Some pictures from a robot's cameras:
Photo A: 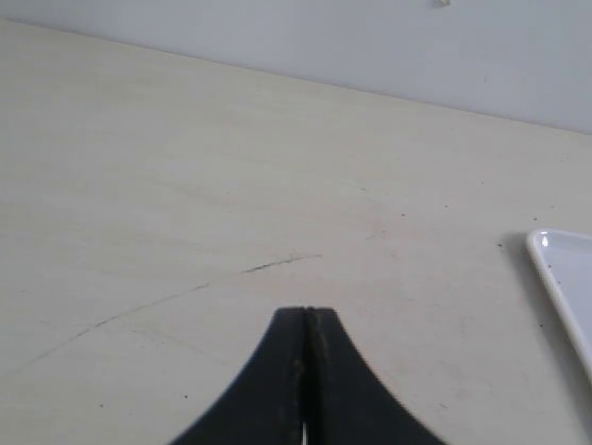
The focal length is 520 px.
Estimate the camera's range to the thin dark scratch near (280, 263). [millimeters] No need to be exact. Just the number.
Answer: 381
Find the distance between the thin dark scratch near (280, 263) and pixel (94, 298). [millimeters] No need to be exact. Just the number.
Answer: 126
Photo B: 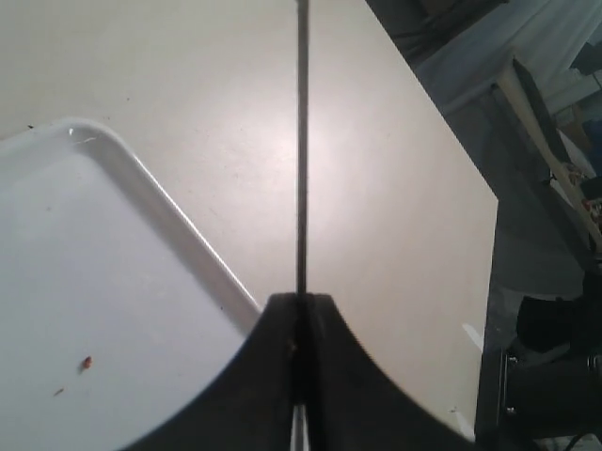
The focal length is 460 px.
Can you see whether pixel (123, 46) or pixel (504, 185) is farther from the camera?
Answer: pixel (504, 185)
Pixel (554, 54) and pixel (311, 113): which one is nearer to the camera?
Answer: pixel (311, 113)
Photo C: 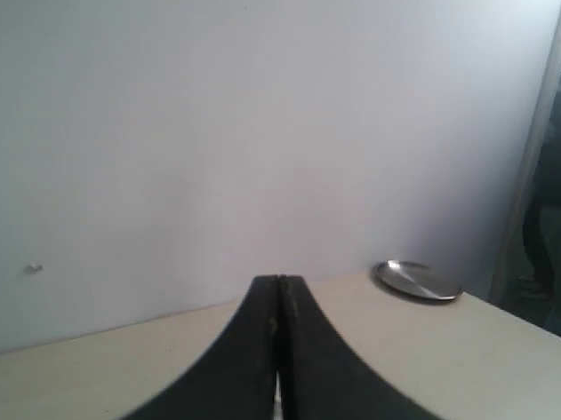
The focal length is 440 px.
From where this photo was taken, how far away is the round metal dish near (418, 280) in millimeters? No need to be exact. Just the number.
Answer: 1065
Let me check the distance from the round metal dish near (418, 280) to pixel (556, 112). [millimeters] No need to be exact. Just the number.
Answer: 654
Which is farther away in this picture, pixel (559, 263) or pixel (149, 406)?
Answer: pixel (559, 263)
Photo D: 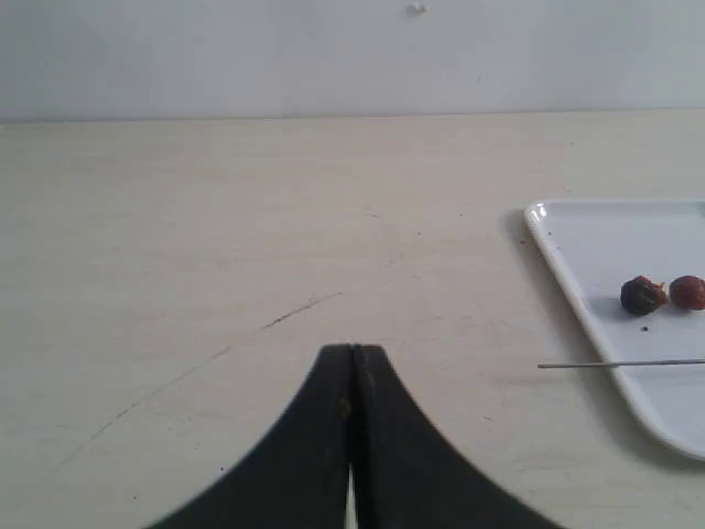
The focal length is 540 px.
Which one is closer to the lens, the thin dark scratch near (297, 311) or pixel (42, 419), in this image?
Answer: pixel (42, 419)
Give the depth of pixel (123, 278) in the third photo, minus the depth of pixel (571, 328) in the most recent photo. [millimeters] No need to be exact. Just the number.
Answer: 336
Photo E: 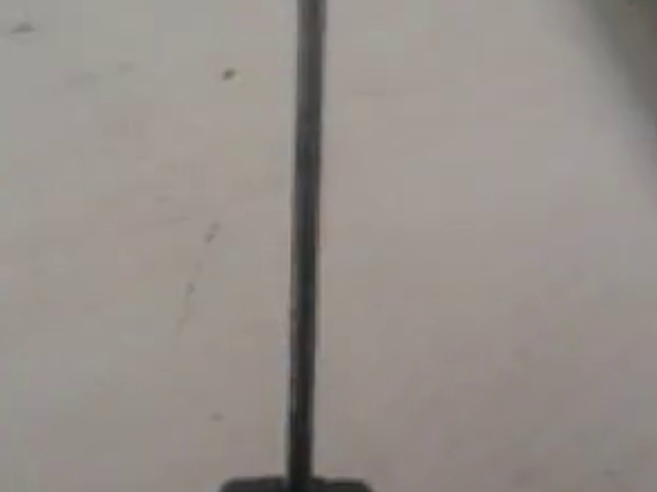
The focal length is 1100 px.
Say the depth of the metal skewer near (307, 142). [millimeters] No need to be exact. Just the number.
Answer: 234
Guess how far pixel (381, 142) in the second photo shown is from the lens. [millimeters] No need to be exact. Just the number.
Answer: 586
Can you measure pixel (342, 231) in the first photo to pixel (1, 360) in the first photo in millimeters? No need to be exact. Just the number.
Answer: 247
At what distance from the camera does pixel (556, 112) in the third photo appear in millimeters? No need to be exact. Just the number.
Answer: 1242
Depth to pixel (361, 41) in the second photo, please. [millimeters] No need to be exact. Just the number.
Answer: 684
